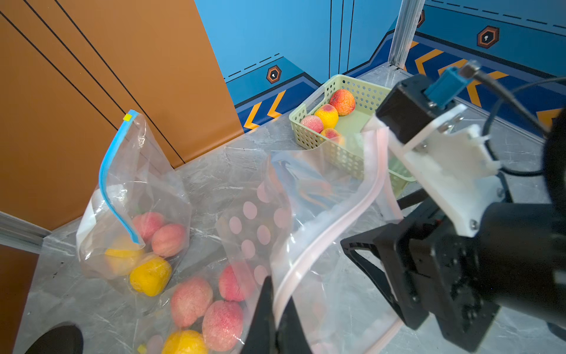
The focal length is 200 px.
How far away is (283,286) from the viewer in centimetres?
8.1

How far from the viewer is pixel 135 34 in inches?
14.80

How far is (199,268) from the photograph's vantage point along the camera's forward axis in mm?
401

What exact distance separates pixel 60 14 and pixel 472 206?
1.872 ft

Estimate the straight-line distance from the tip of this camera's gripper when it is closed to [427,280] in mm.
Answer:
91

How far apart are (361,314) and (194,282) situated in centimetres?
27.7

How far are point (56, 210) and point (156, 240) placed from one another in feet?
1.205

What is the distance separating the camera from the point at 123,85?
1.377 feet

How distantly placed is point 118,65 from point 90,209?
0.879ft

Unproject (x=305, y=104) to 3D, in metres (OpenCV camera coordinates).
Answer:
(0.071, -0.163, 0.501)

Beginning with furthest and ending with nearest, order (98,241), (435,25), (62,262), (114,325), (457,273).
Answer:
(435,25) > (62,262) > (114,325) > (98,241) > (457,273)

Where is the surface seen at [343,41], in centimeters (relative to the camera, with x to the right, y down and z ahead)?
(19.8, -36.8, 59.0)

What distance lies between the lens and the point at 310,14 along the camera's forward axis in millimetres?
500

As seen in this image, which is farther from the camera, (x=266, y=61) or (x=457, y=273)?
(x=266, y=61)

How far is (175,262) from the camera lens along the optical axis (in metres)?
0.410

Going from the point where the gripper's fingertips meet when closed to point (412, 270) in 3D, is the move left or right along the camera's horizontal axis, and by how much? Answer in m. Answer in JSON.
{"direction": "right", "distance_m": 0.086}

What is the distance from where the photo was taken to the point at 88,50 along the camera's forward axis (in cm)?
36.1

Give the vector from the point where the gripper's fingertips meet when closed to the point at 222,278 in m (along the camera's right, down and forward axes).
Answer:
(-0.091, 0.114, 0.235)

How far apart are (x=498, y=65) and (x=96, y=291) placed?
3.413 feet

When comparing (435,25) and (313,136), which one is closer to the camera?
(313,136)

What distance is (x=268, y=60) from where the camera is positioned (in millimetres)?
526

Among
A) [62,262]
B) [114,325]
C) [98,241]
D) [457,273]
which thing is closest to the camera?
[457,273]

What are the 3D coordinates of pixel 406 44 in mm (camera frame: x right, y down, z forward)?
(428, -396, 652)

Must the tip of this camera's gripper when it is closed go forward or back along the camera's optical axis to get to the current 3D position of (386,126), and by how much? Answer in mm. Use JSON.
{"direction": "forward", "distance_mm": 41}

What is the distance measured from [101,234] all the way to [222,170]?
0.930 ft

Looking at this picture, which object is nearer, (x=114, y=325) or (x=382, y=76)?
(x=114, y=325)

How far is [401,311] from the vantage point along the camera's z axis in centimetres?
14.3
